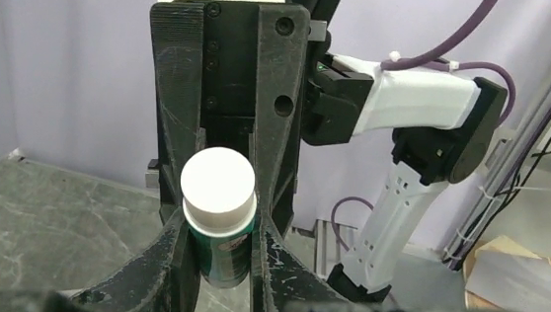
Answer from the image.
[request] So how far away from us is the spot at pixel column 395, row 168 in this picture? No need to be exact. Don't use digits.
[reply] twenty-two inches
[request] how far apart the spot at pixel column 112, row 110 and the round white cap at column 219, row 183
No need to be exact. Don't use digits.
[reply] thirty-three inches
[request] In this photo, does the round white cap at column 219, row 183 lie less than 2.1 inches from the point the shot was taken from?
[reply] nope
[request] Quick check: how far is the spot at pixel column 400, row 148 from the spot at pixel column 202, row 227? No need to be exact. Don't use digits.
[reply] eighteen inches
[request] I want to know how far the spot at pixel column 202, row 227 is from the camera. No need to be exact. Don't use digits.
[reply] four inches
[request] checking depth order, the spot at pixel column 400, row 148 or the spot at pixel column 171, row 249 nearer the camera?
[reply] the spot at pixel column 171, row 249
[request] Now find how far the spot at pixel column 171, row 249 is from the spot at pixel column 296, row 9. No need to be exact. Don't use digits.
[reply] five inches
